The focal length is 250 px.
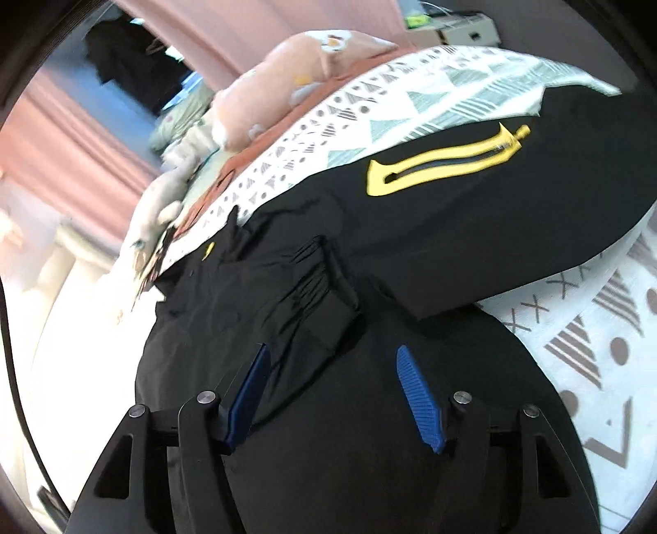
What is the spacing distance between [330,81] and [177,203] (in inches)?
30.06

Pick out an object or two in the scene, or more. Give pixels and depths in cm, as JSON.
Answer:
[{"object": "yellow-trimmed zip pocket", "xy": [443, 164], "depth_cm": 19.8}, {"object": "large black jacket", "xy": [410, 255], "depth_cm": 16.1}]

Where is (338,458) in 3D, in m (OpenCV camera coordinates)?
(0.003, 0.106, 0.126)

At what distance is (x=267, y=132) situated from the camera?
0.596 meters

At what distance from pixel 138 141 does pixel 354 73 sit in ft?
4.588

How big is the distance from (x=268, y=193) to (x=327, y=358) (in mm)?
316

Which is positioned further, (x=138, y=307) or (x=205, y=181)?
(x=205, y=181)

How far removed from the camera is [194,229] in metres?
0.528

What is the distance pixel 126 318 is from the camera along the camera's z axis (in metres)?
0.681

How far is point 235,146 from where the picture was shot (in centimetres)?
65.5

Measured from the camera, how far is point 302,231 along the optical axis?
0.259 m

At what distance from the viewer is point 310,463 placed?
0.430 ft

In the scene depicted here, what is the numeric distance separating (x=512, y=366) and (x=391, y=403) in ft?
0.235

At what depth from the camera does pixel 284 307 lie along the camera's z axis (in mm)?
211

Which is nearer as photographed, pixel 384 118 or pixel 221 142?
pixel 384 118

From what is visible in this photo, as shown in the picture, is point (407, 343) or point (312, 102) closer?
point (407, 343)

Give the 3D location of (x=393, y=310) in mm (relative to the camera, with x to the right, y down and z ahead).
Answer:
(40, 18, 161)

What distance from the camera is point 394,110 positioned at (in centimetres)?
29.7
